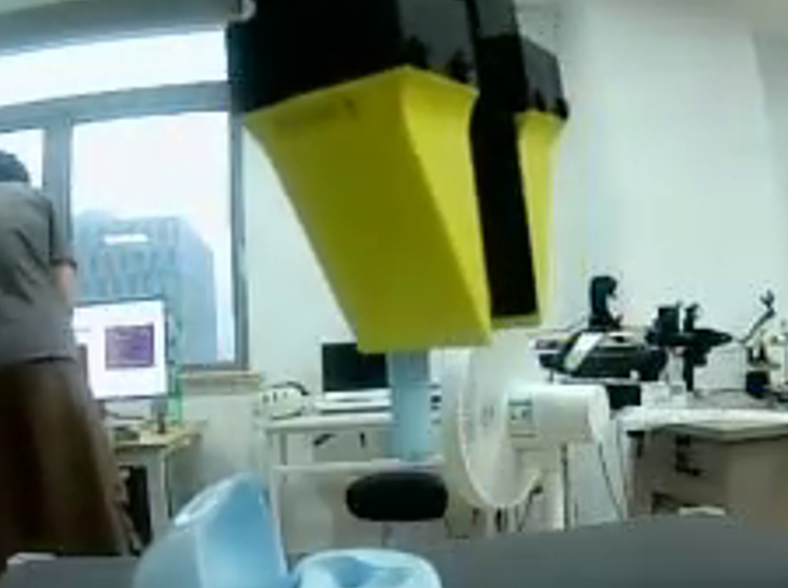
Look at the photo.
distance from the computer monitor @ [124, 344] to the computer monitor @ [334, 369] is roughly 727 mm
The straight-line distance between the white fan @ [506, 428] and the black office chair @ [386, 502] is 873 mm.
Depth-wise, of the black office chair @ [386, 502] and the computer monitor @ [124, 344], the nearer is the black office chair.
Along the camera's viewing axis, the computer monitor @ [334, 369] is 2564 mm out.
